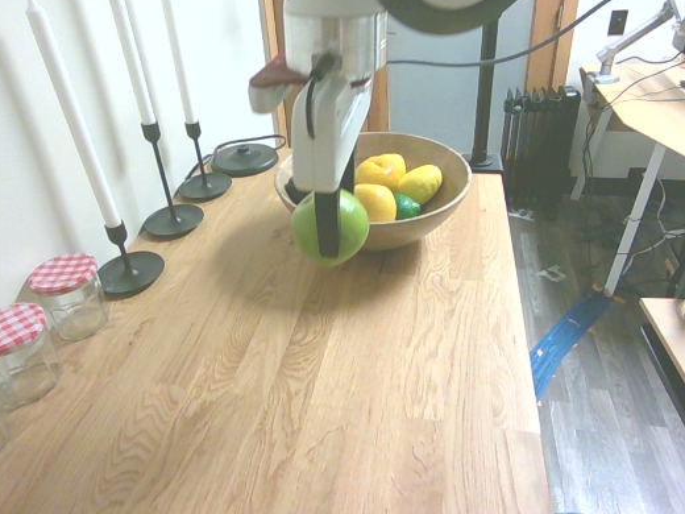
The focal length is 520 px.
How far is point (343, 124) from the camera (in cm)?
43.1
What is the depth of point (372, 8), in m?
0.409
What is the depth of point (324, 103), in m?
0.389
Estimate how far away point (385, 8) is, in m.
0.336
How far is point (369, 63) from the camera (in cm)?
42.9
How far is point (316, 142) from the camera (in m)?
0.396
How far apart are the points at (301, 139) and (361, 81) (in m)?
0.089
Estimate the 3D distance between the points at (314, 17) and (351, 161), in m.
0.171
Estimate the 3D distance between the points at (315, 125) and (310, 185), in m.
0.051
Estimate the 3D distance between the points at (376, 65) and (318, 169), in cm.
10.5
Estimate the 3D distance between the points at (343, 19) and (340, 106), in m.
0.068
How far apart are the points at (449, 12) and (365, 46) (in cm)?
11.6
